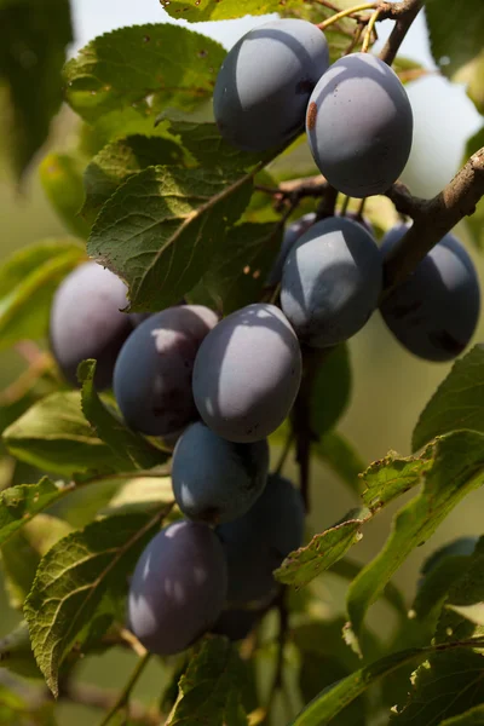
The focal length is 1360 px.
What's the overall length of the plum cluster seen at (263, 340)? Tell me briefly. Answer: Around 19.1 cm, longest side.
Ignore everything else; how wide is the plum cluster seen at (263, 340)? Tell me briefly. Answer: Best guess: 11.9 cm.
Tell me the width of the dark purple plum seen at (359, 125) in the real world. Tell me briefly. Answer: Somewhere near 3.0 cm.
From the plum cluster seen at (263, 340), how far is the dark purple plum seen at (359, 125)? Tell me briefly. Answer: It comes to 6.7 cm.
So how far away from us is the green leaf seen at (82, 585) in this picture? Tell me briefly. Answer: Its depth is about 43.8 cm.
